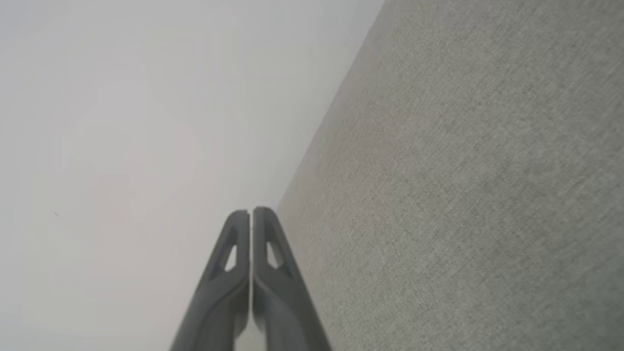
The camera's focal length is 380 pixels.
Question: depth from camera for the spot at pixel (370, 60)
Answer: Around 348 mm

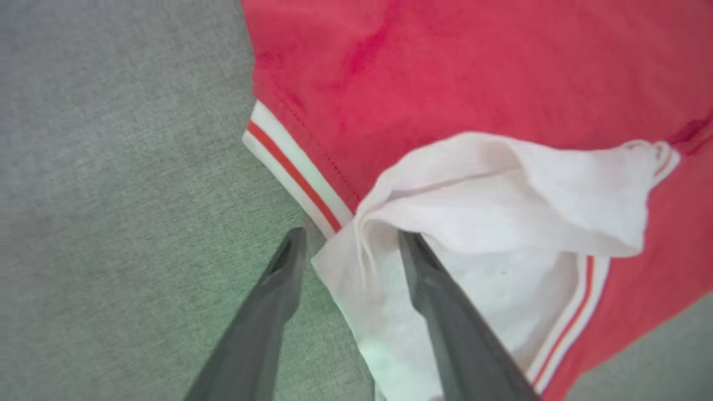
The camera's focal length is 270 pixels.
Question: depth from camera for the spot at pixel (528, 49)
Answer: Around 133 mm

